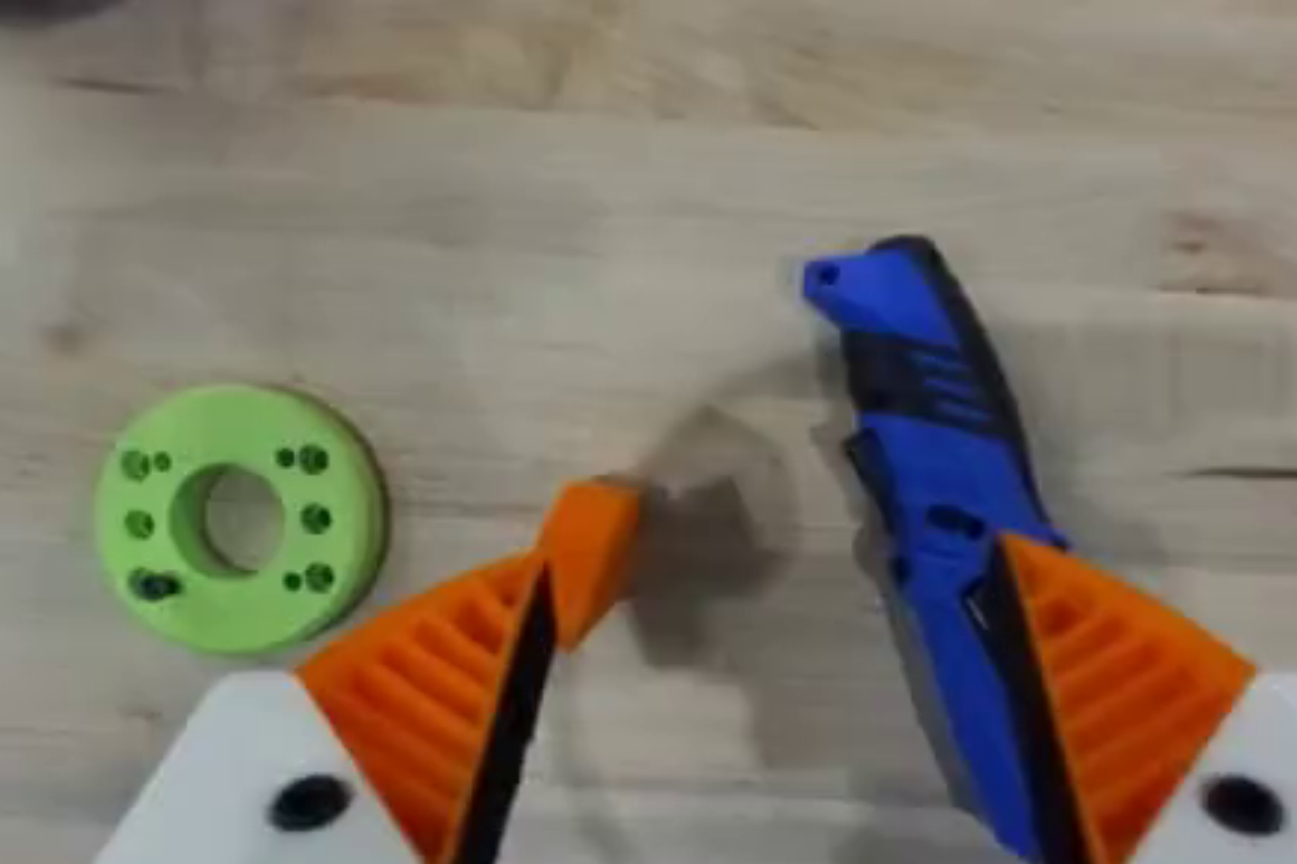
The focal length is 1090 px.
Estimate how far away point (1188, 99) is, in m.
0.36
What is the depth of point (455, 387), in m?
0.37
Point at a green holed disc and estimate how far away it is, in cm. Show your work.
Pixel: (221, 607)
Opposite edges: (96, 519), (384, 519)
Size in the image = 384 - 96 = 288 px
Real size ≈ 9.2 cm
Depth = focal length × real size / size in the image = 1090 × 9.2 / 288 = 34.8 cm
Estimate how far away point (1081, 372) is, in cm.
36.4
